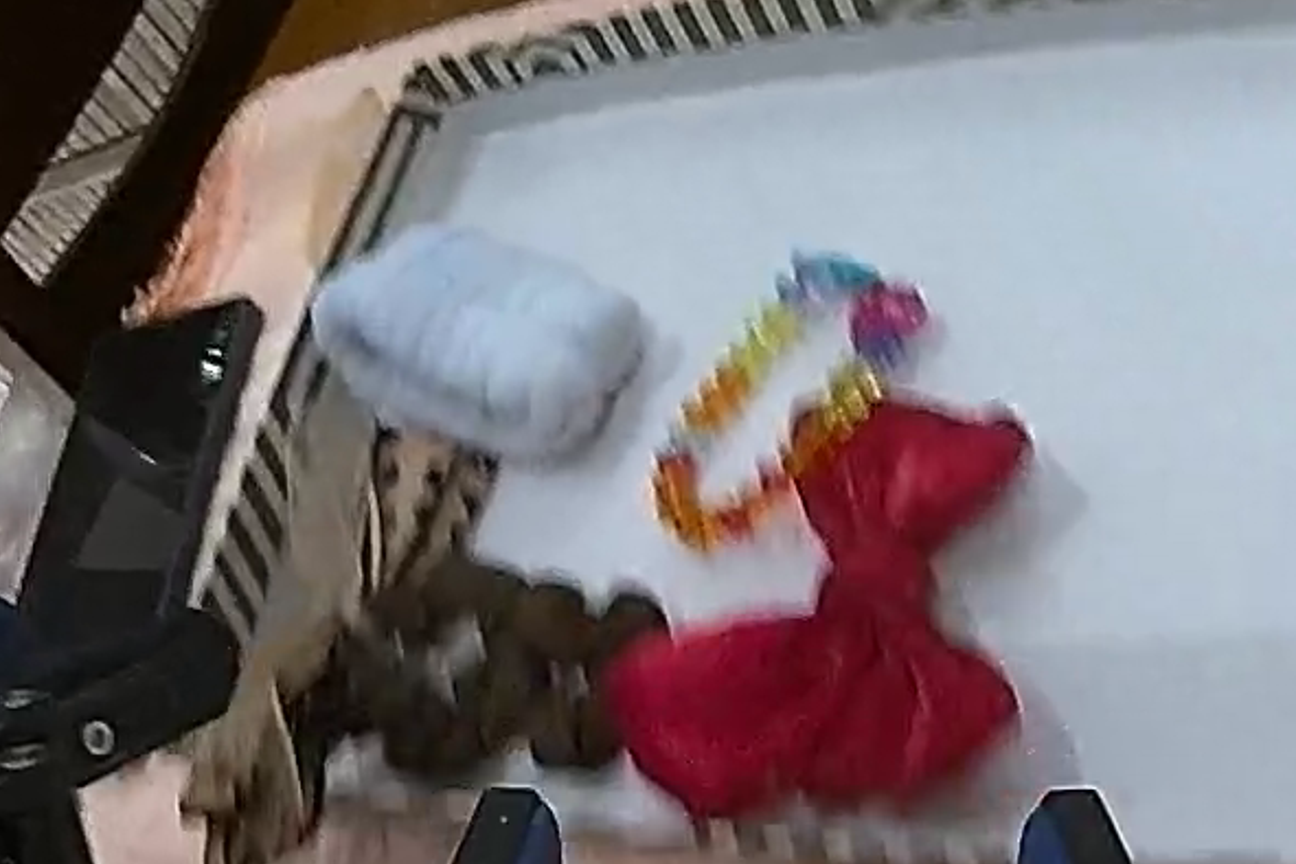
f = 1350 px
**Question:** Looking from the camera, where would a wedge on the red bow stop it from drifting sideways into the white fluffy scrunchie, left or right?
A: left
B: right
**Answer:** A

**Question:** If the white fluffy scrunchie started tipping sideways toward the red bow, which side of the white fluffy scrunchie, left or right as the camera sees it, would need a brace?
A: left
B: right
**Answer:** B

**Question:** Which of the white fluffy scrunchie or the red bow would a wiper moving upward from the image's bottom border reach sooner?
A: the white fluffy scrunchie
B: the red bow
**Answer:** B

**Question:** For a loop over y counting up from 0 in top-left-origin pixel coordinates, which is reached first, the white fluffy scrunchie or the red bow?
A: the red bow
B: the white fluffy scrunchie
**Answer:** B

